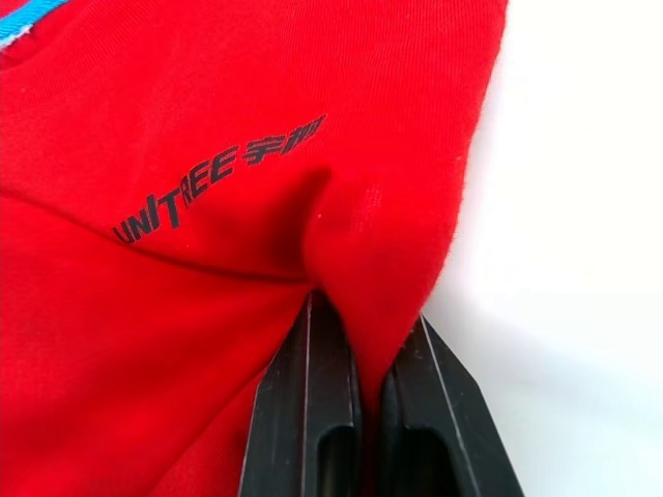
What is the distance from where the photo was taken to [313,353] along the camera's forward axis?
63 millimetres

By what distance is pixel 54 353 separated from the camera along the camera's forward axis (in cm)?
9.4

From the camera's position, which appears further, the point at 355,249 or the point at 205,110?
the point at 205,110

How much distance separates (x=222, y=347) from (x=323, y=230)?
4.1 cm

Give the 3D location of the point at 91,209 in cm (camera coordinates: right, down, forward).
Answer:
(-6.6, -1.0, 11.0)

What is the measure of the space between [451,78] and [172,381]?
3.56 inches

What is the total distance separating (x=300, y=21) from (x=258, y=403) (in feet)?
0.311

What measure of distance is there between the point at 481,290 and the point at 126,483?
8.7 centimetres

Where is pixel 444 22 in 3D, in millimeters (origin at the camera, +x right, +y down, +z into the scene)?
(26, -52, 93)

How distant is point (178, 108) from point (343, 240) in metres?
0.071

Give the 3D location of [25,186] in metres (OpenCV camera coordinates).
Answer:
(-0.089, -0.017, 0.116)

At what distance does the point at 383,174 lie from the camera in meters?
0.073

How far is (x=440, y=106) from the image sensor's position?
0.082 m

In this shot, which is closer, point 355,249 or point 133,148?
point 355,249

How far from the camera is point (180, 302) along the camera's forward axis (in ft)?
0.320

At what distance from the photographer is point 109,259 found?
0.345 ft

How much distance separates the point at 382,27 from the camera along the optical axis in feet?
0.318

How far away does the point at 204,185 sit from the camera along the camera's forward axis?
3.82 inches

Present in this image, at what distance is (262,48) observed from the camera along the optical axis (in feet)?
0.351

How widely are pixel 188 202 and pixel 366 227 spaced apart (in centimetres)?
5.2
